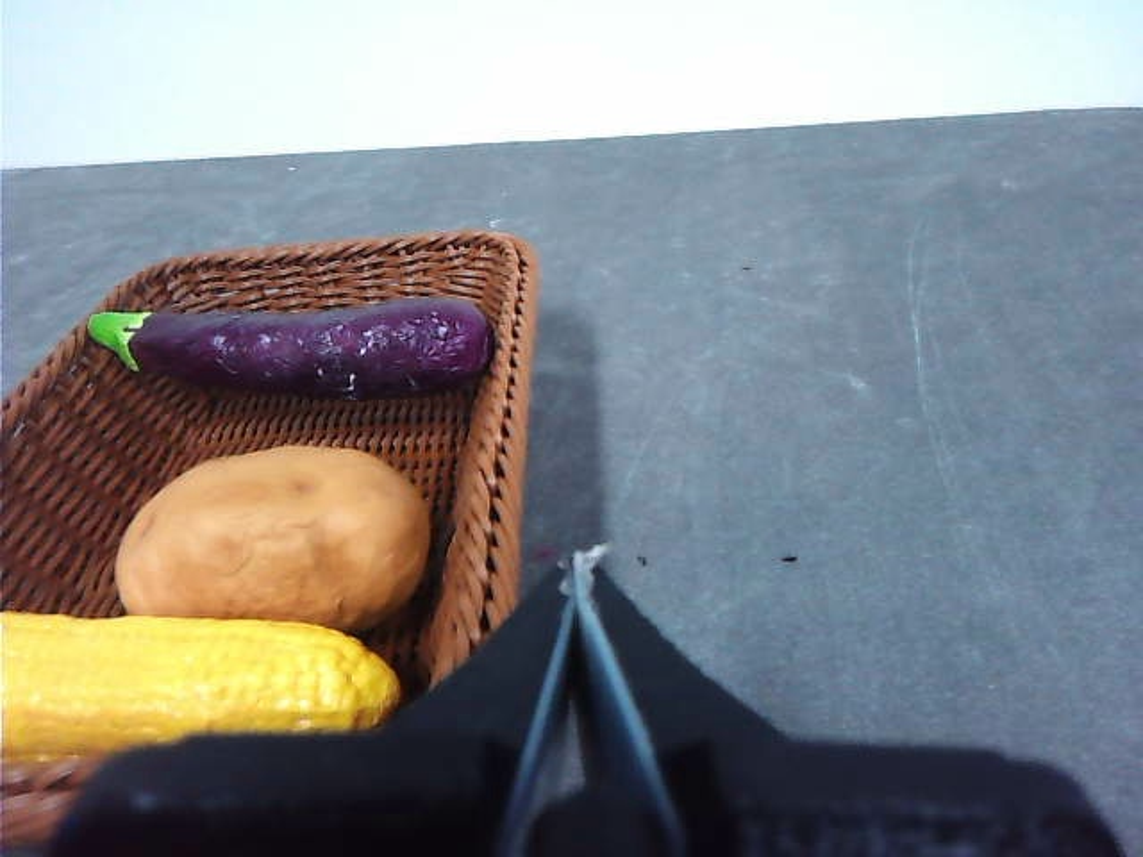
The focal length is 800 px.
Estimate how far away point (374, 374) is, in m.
0.300
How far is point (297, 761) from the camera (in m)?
0.055
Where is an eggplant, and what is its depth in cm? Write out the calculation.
Pixel: (402, 347)
Opposite edges: (123, 361), (491, 343)
Apparent size = √((491 - 123)² + (361 - 343)²) = 368 px
Real size ≈ 14.8 cm
Distance from the camera = focal length × real size / apparent size = 800 × 14.8 / 368 = 32.2 cm
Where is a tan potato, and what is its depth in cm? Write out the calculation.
Pixel: (304, 534)
Opposite edges: (130, 523), (427, 546)
Apparent size = √((427 - 130)² + (546 - 523)²) = 298 px
Real size ≈ 8.6 cm
Distance from the camera = focal length × real size / apparent size = 800 × 8.6 / 298 = 23.1 cm
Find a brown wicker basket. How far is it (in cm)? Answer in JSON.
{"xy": [97, 436], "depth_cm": 31.1}
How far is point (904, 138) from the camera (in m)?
0.635
